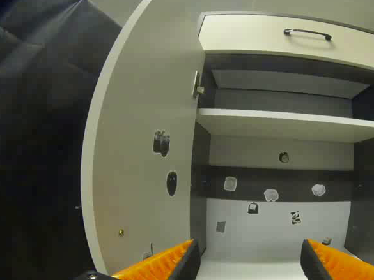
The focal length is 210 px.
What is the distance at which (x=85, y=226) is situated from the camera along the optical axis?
140 mm

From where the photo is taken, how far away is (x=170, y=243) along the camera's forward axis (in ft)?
0.934

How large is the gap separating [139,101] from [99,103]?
0.202 feet

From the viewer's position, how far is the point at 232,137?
2.036 feet

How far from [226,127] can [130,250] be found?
1.331ft

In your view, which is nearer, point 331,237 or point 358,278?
point 358,278

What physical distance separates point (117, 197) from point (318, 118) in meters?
0.378

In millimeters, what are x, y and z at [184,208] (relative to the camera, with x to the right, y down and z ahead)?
(-9, 147, 370)

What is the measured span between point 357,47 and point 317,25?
125 millimetres

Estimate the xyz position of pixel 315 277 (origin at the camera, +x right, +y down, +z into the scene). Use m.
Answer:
(0.066, 0.092, 0.075)

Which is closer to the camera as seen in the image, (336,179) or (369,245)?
(369,245)

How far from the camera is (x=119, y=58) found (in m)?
0.160

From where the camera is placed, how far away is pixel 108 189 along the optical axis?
0.161m

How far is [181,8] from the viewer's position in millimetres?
260

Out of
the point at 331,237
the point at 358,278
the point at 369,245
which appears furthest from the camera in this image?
the point at 331,237

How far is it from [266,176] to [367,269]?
21.45 inches

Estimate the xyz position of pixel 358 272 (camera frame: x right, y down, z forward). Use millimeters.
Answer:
(82, 80, 56)

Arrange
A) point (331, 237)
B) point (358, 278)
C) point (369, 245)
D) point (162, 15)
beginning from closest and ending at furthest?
point (358, 278)
point (162, 15)
point (369, 245)
point (331, 237)

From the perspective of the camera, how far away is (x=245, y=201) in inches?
23.08

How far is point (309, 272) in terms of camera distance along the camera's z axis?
0.278ft

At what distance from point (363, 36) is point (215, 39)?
15.79 inches

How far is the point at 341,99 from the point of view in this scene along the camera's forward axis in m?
0.539

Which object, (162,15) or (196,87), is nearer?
(162,15)
